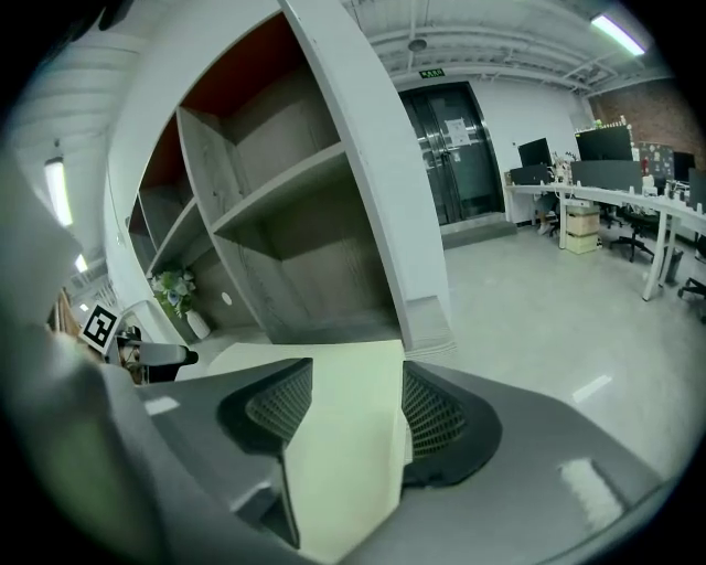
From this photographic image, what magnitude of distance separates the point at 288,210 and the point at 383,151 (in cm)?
21.6

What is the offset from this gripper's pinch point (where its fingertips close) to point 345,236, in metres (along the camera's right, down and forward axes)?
(-0.013, -0.138, 0.215)

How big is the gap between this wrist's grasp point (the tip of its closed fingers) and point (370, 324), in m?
0.23

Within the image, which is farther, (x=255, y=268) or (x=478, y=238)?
(x=478, y=238)

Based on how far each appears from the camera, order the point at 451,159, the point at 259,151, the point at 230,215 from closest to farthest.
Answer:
the point at 230,215
the point at 259,151
the point at 451,159

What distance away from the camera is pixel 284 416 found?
6.7cm

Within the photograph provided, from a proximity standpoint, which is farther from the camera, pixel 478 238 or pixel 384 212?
pixel 478 238

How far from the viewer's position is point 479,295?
4.413 feet

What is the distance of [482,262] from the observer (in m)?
1.77

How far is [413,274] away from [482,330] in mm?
1141

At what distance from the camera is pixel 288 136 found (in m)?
0.25

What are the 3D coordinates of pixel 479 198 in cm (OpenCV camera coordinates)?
(214.4, -141.7, 233.1)

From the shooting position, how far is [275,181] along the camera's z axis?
17.0 centimetres

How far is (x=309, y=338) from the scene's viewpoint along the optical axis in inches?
13.59

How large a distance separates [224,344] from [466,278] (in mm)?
2032

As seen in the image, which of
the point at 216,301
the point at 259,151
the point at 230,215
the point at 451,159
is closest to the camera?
the point at 230,215

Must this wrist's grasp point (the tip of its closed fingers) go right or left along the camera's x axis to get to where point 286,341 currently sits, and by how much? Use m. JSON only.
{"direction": "left", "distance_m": 0.144}

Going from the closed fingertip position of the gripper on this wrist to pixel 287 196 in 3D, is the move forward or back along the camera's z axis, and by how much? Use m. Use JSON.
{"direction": "forward", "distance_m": 0.139}

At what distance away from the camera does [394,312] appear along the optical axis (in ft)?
1.11

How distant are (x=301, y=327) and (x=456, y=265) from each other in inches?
82.57

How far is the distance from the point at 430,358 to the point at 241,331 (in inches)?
21.90

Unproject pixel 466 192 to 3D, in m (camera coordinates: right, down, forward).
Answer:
(1.899, -1.501, 2.370)

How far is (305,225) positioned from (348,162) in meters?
0.17

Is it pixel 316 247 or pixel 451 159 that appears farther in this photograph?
pixel 451 159

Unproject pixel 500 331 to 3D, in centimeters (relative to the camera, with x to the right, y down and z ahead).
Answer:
(102.9, 37.1, 93.8)

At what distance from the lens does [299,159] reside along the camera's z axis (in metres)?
0.27

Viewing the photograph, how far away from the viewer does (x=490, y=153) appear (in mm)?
1930
